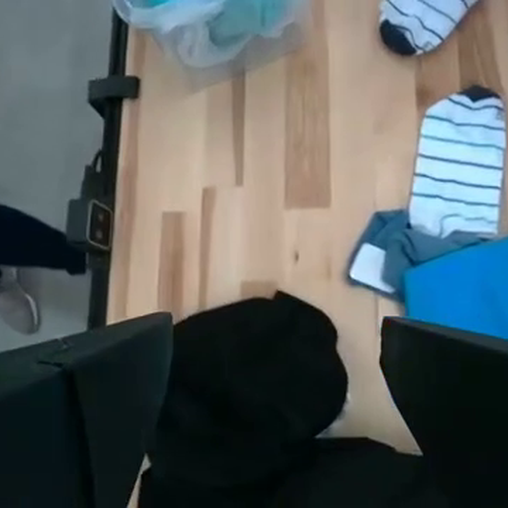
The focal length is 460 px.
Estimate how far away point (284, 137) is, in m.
0.487
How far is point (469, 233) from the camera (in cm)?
42.1
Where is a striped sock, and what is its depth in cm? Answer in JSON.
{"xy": [456, 185], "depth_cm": 43.9}
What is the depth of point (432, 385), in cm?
9.2
